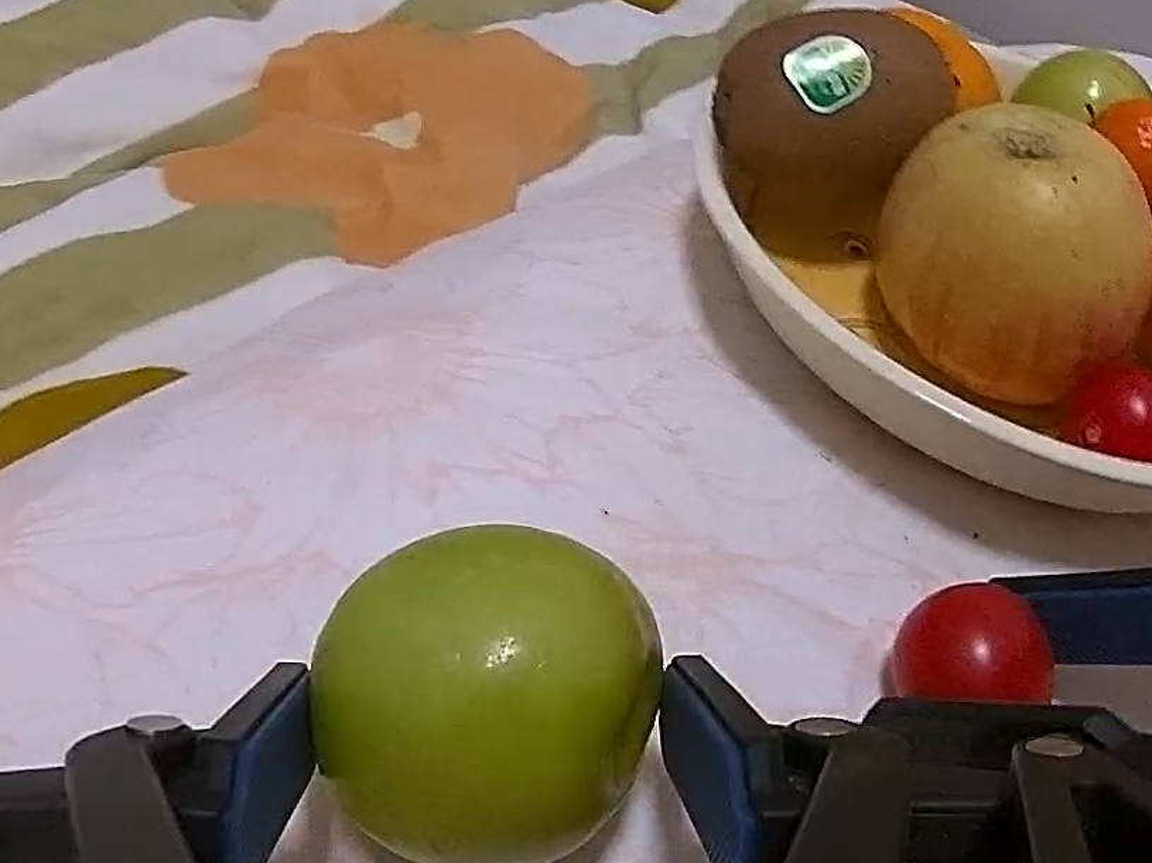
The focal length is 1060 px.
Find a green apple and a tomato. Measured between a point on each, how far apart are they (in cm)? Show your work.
Green apple: at (485, 698), depth ≈ 12.9 cm
Tomato: at (971, 640), depth ≈ 17.2 cm
Gap across the image ≈ 8.6 cm
Depth gap = 17.2 − 12.9 = 4.3 cm
Total distance = √(gap across the image² + depth gap²) = √(8.6² + 4.3²) = 9.6 cm
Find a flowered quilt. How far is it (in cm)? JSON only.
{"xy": [14, 143], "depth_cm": 61.2}
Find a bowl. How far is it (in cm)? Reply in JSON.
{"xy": [807, 311], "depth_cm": 21.6}
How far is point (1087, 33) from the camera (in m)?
0.847
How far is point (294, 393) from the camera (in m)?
0.244
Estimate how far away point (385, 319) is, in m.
0.265
